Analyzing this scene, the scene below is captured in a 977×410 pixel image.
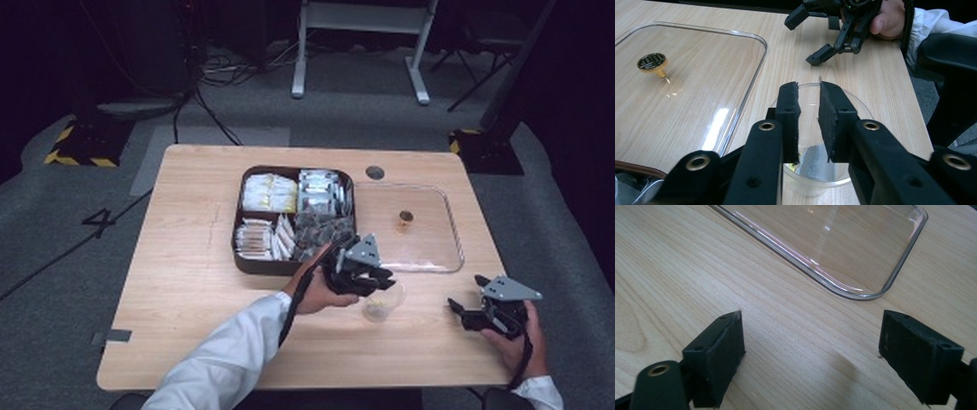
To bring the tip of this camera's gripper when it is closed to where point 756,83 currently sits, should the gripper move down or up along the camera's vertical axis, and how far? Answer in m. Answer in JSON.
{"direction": "up", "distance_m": 0.029}

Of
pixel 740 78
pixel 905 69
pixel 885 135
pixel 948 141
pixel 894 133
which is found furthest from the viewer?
pixel 948 141

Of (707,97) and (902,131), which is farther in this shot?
(707,97)

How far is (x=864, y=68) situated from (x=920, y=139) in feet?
0.41

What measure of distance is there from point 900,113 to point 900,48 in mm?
146

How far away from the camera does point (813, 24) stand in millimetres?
357

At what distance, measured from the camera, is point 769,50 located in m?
0.31

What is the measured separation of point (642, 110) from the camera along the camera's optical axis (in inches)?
9.08

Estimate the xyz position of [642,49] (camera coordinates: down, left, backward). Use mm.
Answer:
(-85, 250, -298)

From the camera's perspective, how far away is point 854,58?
0.30 meters

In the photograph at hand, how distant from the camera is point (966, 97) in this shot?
270 millimetres

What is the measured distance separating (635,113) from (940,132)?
0.47 m

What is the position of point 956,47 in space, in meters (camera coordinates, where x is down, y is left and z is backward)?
(-0.081, -0.235, -0.270)

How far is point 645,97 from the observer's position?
0.795ft

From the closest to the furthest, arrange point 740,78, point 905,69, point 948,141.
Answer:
point 740,78 < point 905,69 < point 948,141

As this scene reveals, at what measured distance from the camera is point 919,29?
29.5 centimetres

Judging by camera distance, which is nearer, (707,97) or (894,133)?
(894,133)

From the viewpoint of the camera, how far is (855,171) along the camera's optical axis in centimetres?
7.9

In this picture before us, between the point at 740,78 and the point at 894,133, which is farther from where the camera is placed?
the point at 740,78

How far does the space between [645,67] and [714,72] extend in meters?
0.08

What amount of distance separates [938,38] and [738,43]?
0.32m

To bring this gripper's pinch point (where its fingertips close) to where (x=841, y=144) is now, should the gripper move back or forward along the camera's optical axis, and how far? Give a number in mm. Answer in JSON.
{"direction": "back", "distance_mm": 24}

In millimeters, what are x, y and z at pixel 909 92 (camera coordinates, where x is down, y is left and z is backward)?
(-14, -162, -262)

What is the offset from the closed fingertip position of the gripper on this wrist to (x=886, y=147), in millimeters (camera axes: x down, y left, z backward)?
(14, -22, 47)

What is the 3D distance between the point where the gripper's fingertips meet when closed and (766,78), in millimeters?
170

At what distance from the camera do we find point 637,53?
0.961 ft

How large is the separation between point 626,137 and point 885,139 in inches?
10.47
